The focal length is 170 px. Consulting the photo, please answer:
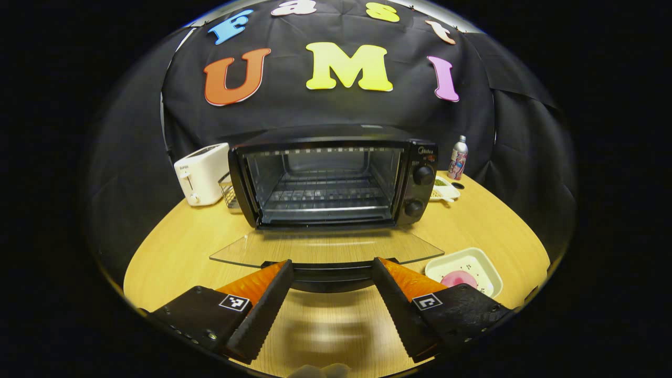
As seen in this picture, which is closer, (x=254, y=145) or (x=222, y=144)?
(x=254, y=145)

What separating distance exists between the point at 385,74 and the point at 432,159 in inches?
21.39

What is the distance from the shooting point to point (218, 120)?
489 millimetres

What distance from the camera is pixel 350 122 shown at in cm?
56.7

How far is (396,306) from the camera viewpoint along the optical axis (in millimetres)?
78

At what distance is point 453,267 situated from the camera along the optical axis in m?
0.21

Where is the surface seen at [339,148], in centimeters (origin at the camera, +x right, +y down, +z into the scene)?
(0.8, -6.7, 22.3)

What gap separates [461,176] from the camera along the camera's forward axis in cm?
50.2

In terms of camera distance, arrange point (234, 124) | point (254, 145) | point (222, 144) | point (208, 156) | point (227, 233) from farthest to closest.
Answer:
point (234, 124) → point (222, 144) → point (208, 156) → point (227, 233) → point (254, 145)

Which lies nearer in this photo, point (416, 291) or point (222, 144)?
point (416, 291)

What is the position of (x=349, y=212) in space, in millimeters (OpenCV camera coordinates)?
(28, 43, 300)

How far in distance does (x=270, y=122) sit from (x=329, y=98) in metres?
0.24

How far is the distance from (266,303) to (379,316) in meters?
0.17

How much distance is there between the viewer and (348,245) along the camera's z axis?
28.2cm

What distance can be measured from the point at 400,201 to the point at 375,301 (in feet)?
0.61

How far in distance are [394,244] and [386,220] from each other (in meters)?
0.05

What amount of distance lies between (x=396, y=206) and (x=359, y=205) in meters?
0.07

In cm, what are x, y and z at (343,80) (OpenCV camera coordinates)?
(3.3, -47.3, 49.8)

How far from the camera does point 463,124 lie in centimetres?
58.8

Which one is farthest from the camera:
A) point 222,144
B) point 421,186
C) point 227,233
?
point 222,144

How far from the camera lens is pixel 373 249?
0.889 feet

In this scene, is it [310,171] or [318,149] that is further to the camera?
[310,171]

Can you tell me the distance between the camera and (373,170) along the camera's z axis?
0.41 metres
